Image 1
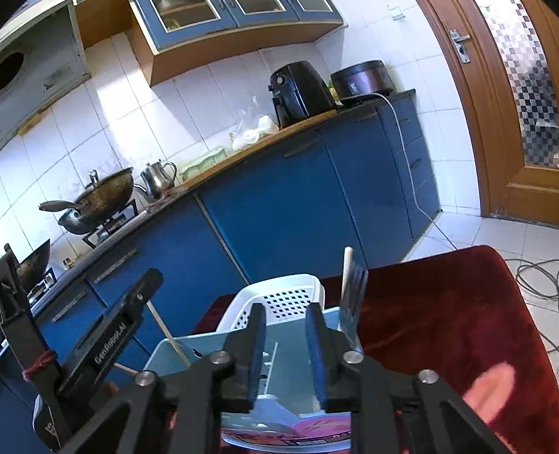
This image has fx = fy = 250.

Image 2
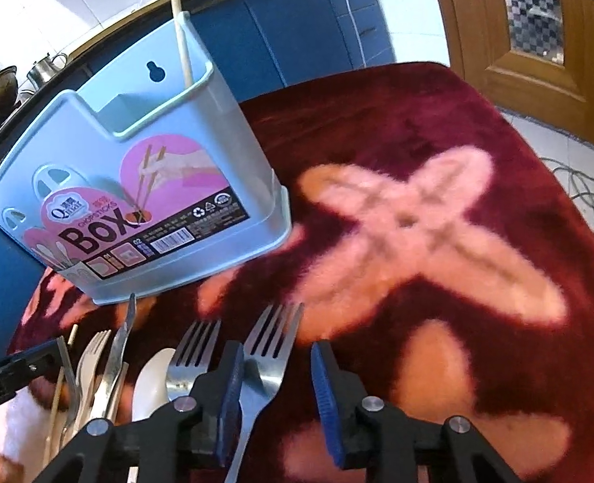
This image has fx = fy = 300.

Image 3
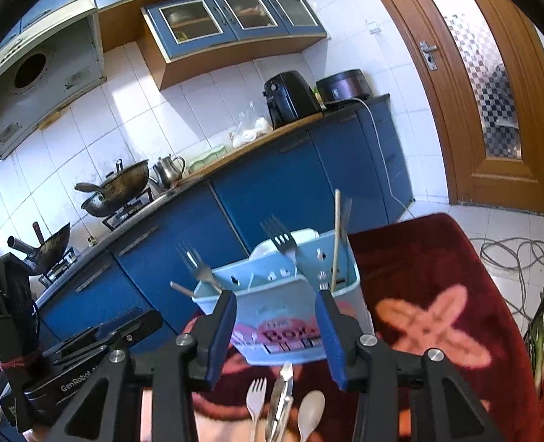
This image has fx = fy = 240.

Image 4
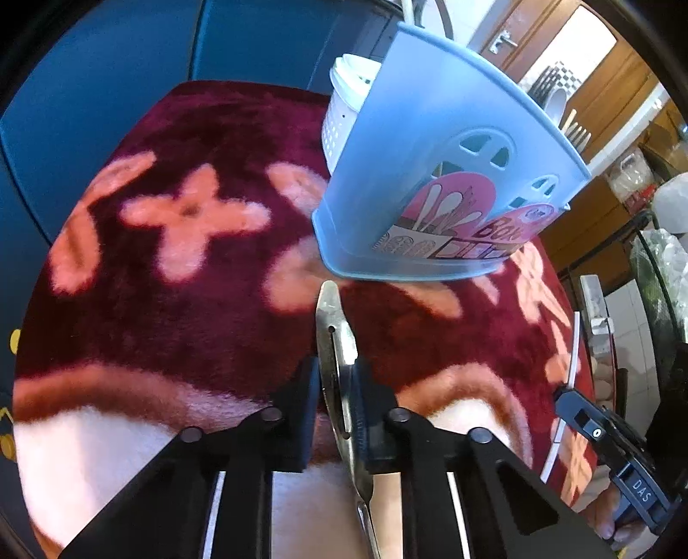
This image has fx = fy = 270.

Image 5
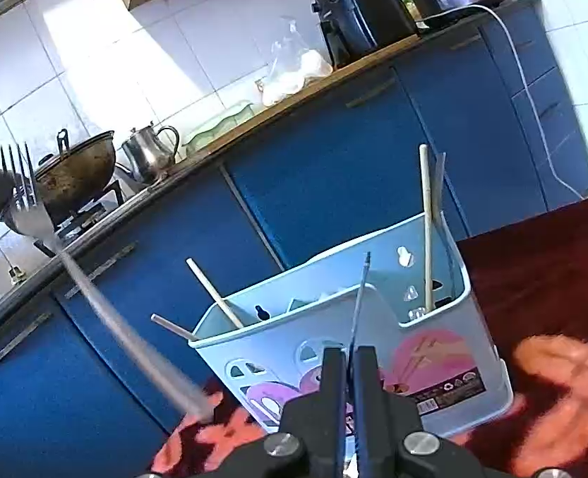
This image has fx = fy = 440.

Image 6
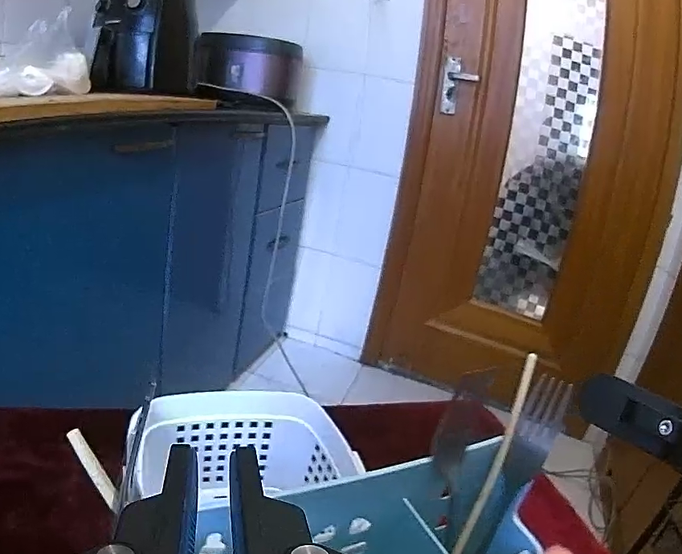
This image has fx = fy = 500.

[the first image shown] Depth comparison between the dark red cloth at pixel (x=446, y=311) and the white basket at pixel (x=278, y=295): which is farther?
the white basket
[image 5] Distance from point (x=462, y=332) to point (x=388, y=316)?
0.047 m
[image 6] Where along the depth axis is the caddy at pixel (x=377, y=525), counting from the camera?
0.208 m
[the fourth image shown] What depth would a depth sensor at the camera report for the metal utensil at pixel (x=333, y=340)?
0.130 m
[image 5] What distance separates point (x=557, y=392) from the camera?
0.239 m
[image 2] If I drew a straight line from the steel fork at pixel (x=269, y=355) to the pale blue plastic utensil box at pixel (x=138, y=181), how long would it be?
0.104 m
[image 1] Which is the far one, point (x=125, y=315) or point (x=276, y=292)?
point (x=276, y=292)
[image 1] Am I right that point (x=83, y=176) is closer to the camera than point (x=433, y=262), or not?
no
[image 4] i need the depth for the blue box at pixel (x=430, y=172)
0.096 m
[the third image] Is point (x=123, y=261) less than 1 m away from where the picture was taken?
yes
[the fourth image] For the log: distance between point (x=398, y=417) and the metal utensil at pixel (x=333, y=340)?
0.061 m
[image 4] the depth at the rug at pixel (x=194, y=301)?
0.118 m
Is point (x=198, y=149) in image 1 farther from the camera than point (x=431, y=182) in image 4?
yes
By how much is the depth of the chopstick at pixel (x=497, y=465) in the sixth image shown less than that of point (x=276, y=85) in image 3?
0.822 m
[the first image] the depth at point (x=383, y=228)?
1.049 m
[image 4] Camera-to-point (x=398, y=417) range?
0.075 m
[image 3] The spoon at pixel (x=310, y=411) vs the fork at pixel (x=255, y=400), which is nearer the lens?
the spoon
